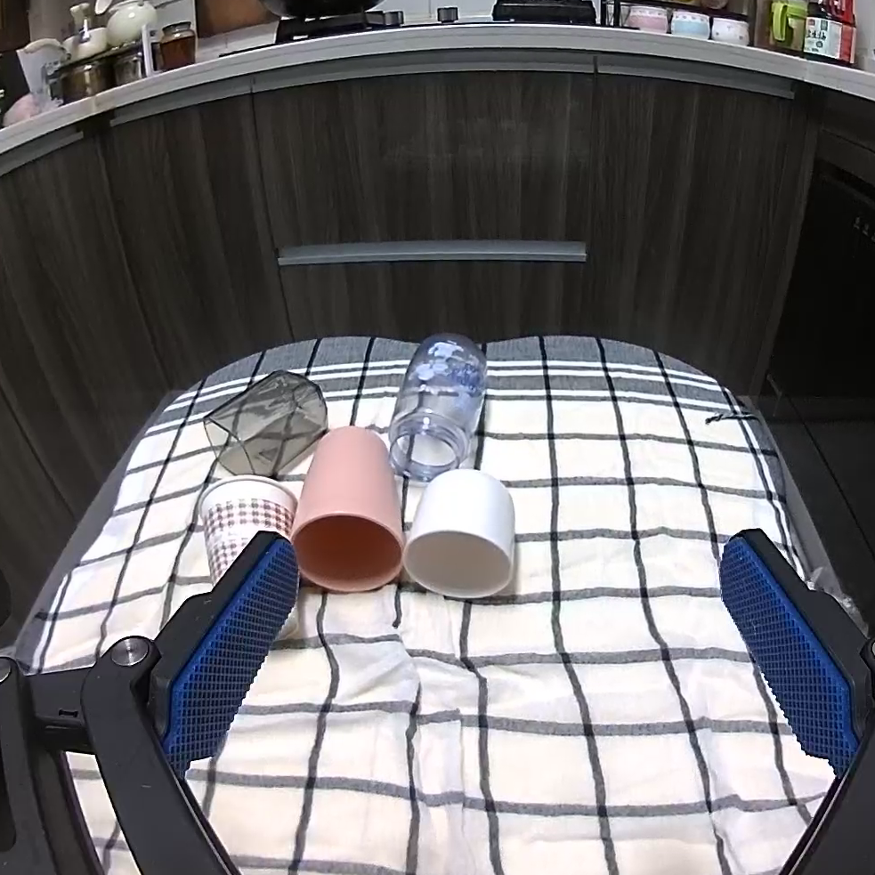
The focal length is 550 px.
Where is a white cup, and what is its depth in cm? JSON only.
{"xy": [463, 529], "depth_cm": 31.1}
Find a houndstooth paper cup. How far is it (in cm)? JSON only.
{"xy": [239, 520], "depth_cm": 31.0}
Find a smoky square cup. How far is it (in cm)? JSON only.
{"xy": [270, 428], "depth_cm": 43.6}
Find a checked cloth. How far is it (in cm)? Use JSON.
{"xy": [501, 751], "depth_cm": 25.5}
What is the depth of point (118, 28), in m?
0.948
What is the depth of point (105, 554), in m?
0.341
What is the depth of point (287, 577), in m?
0.104
